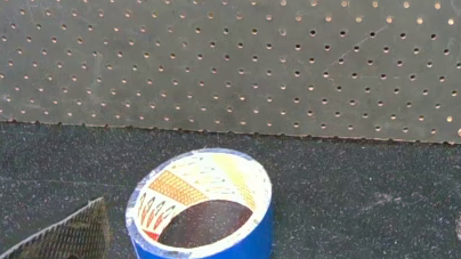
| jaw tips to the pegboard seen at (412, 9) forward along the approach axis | 230 mm. |
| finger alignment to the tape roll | Left: 68 mm, down: 146 mm. |
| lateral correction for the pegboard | Right: 101 mm. |
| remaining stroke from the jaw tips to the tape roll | 137 mm. |
